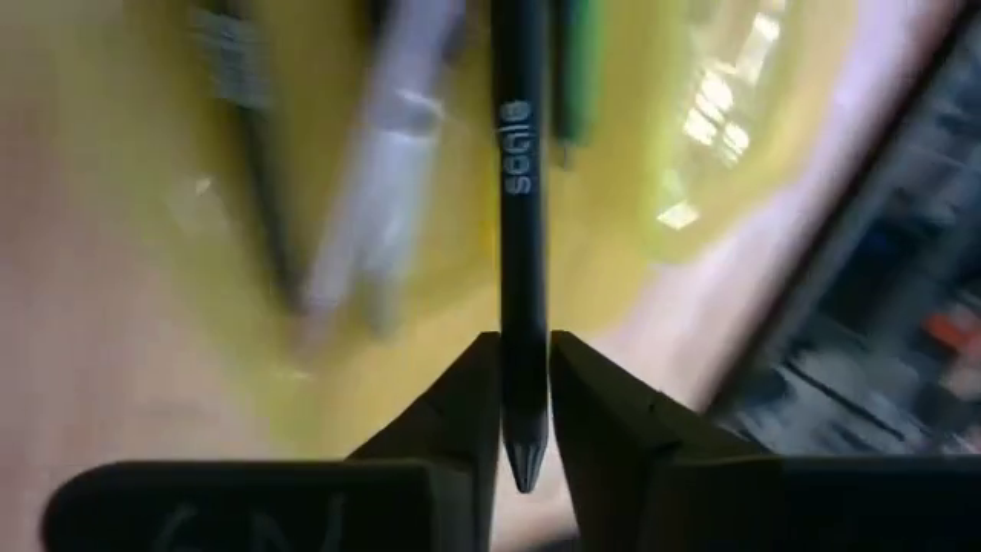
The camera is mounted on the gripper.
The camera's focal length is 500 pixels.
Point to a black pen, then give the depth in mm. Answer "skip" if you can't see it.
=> (518, 230), 96mm
